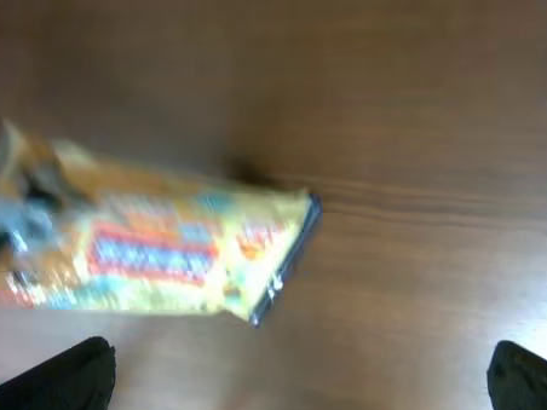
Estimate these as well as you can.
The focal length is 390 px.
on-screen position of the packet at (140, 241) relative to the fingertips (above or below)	above
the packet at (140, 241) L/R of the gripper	left
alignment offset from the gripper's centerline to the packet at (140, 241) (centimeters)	left by 10; down by 5
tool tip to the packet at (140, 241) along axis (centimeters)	15
